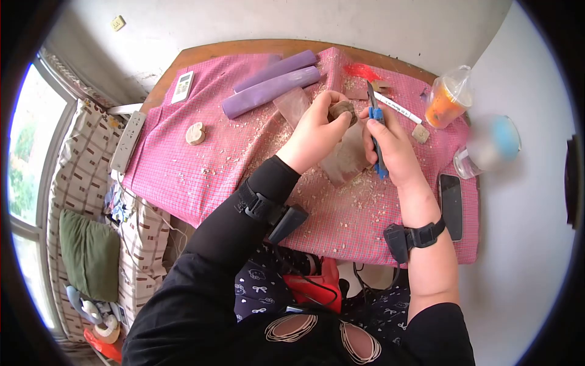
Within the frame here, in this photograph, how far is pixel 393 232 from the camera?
0.858ft

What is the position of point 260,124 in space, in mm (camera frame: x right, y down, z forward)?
(-75, -123, 387)

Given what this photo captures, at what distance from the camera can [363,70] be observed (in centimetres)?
42.8

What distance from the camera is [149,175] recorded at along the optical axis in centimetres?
37.4

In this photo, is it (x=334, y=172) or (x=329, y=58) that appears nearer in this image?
(x=334, y=172)

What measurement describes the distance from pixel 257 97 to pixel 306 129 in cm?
19.1

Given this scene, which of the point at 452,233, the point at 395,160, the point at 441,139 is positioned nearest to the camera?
the point at 395,160

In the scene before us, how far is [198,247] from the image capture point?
255 millimetres

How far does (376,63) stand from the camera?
0.44 m

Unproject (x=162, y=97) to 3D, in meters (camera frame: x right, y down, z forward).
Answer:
(-0.439, -0.276, 0.460)

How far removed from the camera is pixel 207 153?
0.38m

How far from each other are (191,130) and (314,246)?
36.7cm

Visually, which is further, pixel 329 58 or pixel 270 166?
pixel 329 58

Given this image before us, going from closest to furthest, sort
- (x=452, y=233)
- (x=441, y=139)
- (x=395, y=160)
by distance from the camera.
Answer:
(x=395, y=160) → (x=452, y=233) → (x=441, y=139)

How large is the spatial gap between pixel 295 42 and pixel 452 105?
0.49m

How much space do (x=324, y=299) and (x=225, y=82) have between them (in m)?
0.66

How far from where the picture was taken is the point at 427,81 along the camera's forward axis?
42.4 cm

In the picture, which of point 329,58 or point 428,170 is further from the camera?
point 329,58

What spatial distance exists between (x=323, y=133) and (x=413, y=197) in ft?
0.55

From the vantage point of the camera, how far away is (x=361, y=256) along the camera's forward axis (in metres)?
0.30

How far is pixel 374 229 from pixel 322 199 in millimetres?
114

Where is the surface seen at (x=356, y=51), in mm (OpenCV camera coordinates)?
(194, -413, 466)

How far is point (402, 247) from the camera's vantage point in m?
0.26
